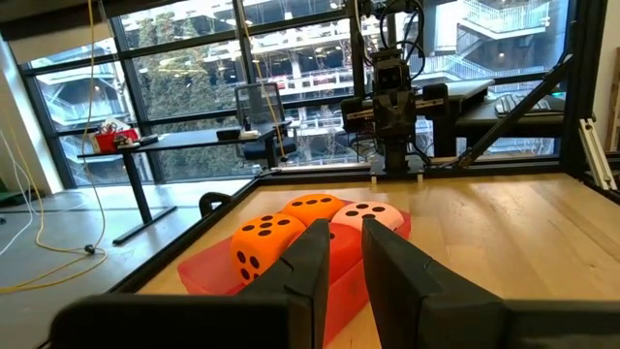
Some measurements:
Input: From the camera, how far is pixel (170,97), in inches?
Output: 138.9 inches
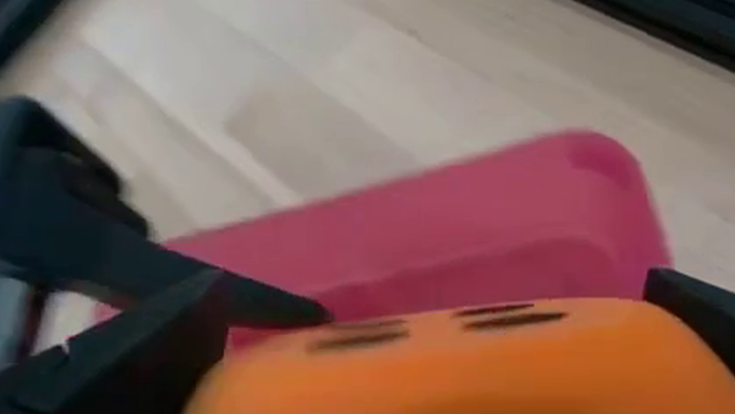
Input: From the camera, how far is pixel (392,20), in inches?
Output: 11.3 inches
